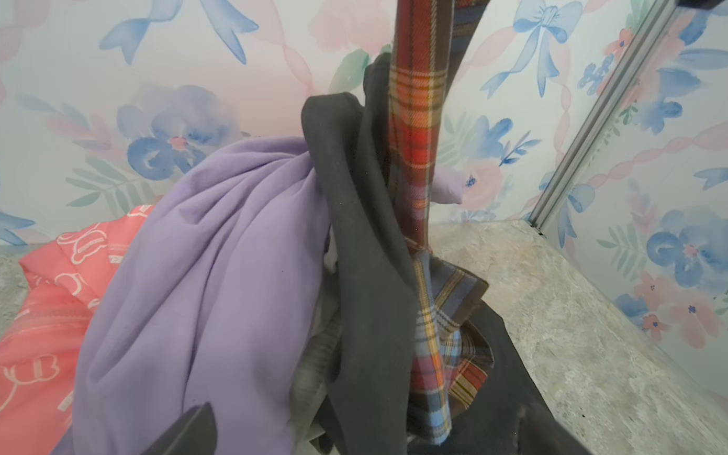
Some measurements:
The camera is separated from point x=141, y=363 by 14.2 centimetres.
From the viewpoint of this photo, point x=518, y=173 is 79.1 centimetres away.
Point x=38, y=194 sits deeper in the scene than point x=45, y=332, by 20.2 centimetres.
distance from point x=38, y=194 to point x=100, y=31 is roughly 22.0 centimetres
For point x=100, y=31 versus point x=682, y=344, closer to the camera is point x=100, y=31.
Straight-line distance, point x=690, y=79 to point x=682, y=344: 45.4 centimetres.
